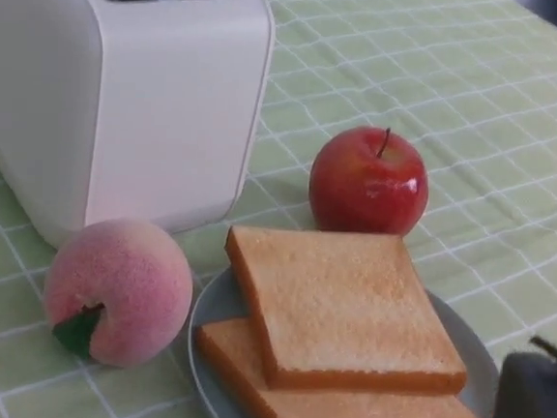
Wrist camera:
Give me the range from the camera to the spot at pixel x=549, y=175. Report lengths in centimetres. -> 74.1 cm.
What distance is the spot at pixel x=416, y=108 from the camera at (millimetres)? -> 776 mm.
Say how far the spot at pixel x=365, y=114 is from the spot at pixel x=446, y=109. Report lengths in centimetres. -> 8.8 cm.
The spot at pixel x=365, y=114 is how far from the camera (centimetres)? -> 74.2 cm.
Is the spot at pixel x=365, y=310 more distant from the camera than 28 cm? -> Yep.
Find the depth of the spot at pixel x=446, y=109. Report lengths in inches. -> 31.0 in.
